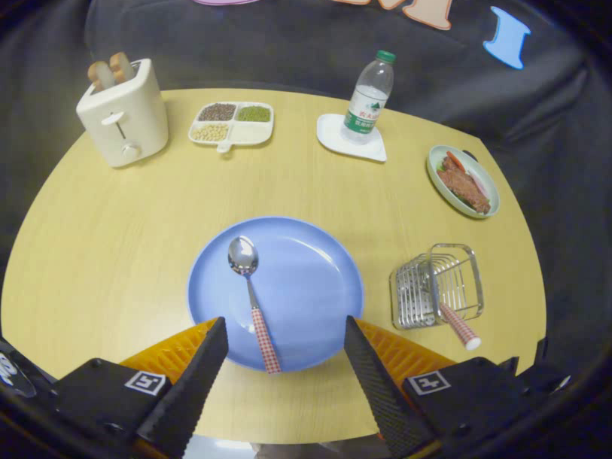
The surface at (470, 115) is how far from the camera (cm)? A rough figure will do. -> 64 centimetres
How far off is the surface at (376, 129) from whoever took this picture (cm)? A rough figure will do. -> 52 centimetres
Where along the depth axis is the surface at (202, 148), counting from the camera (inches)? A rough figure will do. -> 16 inches
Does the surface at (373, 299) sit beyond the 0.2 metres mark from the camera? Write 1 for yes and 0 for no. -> 1
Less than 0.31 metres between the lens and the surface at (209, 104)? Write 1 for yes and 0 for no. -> 0
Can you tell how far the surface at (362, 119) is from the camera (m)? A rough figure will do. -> 0.41 metres
